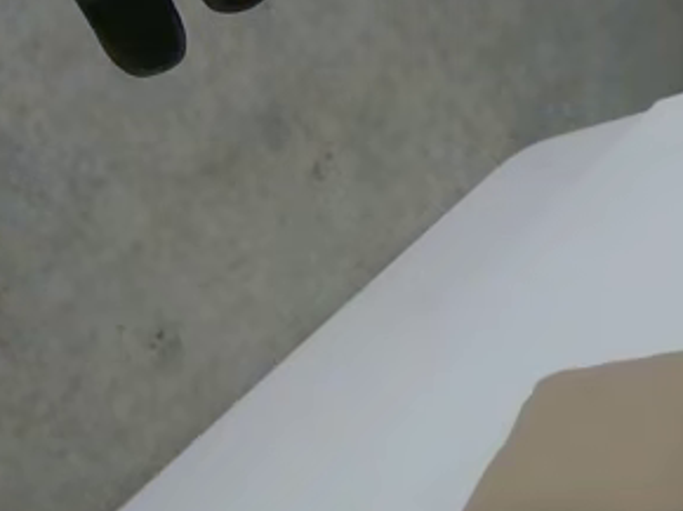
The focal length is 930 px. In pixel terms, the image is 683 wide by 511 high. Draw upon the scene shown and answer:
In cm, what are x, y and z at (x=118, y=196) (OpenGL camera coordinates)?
(-15.9, 4.3, -71.2)

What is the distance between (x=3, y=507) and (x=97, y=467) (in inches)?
2.50

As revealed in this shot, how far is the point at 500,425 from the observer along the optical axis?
0.465 meters

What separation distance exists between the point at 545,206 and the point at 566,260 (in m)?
0.138

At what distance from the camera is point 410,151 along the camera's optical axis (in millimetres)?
884

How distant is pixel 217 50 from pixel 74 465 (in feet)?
1.106

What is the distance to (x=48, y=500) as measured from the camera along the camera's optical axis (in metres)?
0.655

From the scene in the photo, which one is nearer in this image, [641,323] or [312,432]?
[641,323]

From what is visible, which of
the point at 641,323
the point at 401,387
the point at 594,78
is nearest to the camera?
the point at 641,323

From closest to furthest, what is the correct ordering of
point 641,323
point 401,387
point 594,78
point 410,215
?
point 641,323 → point 401,387 → point 410,215 → point 594,78

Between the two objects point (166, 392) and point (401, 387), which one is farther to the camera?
point (166, 392)

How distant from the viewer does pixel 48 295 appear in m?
0.673

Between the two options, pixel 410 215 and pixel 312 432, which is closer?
pixel 312 432

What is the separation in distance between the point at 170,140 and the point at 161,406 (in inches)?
7.94

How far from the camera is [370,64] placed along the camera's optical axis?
87.0cm

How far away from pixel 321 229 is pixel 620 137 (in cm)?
27.6

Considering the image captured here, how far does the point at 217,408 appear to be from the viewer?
0.734m

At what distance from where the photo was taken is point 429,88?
908 millimetres

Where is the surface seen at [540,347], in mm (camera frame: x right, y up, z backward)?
(112, -52, -514)

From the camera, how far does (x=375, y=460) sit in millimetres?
510

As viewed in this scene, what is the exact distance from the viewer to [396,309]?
0.720 meters

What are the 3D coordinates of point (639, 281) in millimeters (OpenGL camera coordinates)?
(171, -15, -516)

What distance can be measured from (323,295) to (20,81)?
0.284 m
